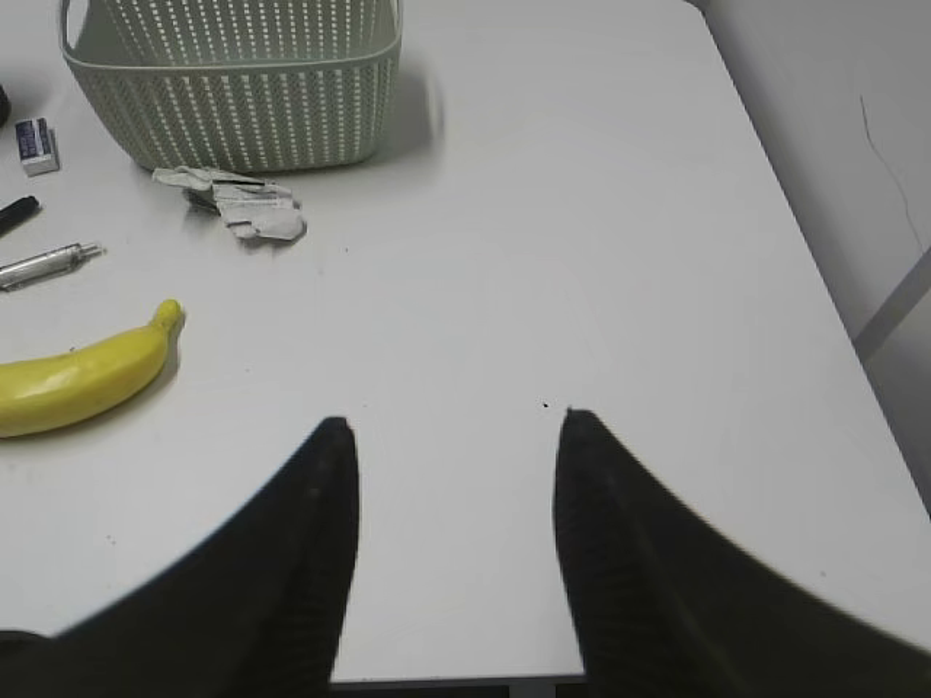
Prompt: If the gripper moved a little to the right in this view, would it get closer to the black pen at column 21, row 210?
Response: no

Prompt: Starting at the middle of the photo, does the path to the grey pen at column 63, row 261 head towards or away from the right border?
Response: away from

